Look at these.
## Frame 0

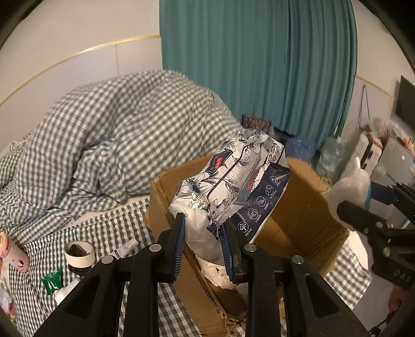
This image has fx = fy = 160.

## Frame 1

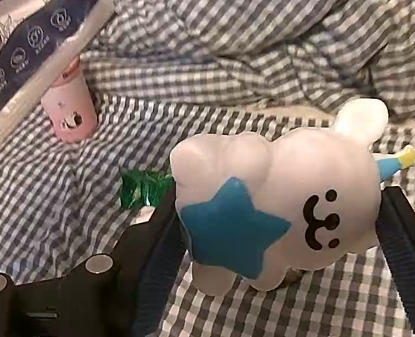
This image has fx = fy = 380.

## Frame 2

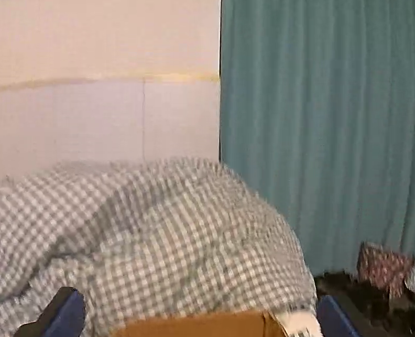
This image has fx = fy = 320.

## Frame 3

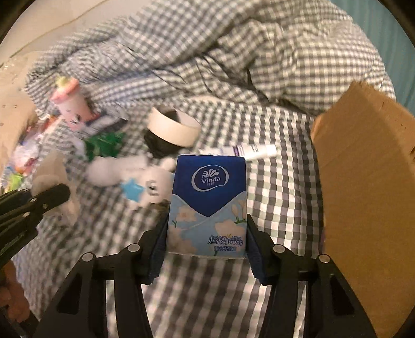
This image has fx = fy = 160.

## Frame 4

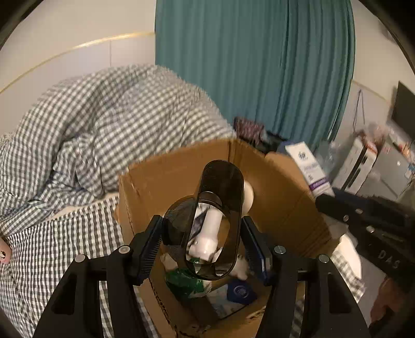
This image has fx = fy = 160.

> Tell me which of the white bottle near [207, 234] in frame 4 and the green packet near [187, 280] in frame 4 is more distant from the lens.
The white bottle
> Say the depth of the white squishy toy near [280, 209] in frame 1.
Approx. 10.0 cm
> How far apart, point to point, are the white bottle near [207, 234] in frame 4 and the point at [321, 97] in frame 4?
Approx. 201.6 cm
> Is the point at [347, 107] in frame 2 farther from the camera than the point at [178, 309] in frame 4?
Yes
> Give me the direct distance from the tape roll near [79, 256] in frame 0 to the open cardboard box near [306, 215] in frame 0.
Approx. 48.3 cm
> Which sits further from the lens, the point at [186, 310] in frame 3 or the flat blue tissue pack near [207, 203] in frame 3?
The point at [186, 310] in frame 3
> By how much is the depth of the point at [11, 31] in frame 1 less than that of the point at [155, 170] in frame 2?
53.0 cm
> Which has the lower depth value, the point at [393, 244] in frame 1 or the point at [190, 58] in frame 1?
The point at [393, 244] in frame 1
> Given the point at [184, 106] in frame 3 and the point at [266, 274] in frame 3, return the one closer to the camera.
The point at [266, 274] in frame 3
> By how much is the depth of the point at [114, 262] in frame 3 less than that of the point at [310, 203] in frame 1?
3.5 cm
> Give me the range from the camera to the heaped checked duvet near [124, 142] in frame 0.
Approx. 35.1 cm
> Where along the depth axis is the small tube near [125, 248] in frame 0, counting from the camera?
Approx. 31.5 cm
